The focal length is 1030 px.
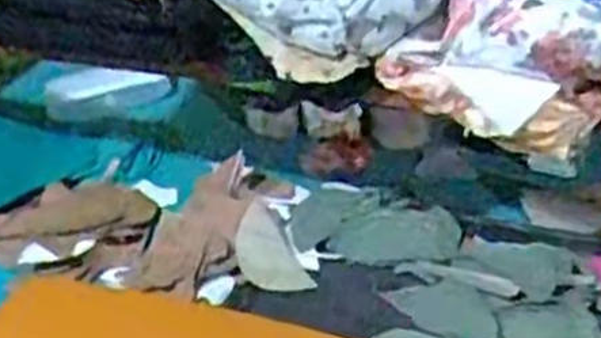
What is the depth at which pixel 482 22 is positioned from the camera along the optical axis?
2.469ft

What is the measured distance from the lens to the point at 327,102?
875mm

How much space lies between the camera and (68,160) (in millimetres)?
1195

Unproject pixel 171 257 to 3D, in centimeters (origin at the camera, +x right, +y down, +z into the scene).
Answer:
(-12.9, 8.9, 105.7)

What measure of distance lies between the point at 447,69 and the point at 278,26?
138 millimetres

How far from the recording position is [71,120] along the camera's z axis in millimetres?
1297

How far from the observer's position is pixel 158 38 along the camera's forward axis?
3.049ft

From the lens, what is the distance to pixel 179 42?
91.7cm

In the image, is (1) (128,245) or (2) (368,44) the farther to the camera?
(1) (128,245)

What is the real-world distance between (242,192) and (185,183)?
0.460 feet

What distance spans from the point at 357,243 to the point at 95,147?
0.348m

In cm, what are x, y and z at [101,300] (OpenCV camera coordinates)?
(-16.3, 10.8, 86.7)

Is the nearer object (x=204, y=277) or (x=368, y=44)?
(x=368, y=44)

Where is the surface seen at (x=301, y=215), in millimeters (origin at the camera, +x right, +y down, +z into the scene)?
(2, 48, 1083)

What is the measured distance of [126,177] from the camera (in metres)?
1.199

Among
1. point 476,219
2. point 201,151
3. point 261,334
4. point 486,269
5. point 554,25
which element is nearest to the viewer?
point 554,25

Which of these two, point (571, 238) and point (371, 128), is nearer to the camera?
point (571, 238)

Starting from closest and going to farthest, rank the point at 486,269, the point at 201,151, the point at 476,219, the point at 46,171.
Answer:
the point at 486,269
the point at 476,219
the point at 46,171
the point at 201,151

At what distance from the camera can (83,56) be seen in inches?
39.64

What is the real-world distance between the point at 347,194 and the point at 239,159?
0.134 m

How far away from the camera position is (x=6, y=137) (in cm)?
122.2

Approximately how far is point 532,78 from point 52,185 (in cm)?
61.5

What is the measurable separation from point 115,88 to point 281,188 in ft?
0.929
